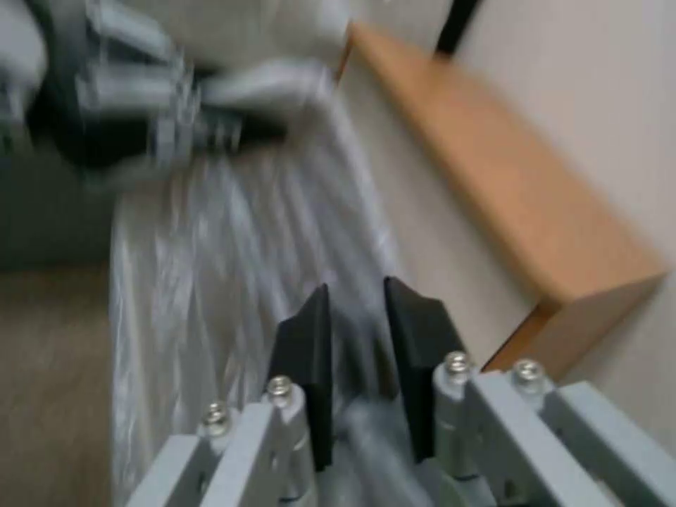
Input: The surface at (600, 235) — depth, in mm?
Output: approx. 400 mm
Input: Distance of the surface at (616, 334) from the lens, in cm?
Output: approx. 51.3 cm
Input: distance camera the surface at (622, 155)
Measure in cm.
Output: approx. 50.2 cm
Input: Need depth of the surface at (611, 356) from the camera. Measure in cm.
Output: approx. 52.0 cm
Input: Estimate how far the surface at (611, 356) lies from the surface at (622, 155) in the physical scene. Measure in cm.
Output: approx. 22.8 cm
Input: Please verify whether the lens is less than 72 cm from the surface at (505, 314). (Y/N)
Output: Y
